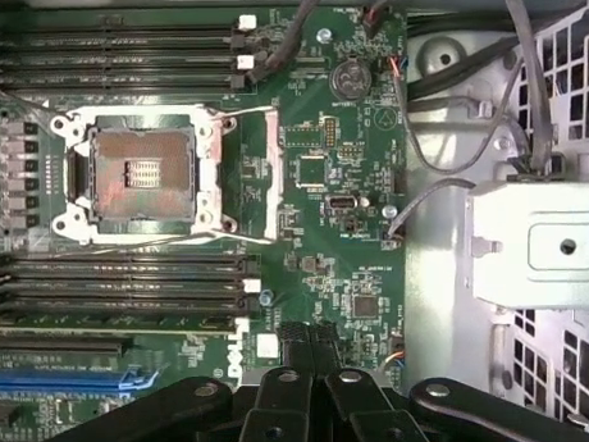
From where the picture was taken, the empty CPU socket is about 27.7cm away.
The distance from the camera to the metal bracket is 19.2cm.
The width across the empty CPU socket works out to 5.6cm.
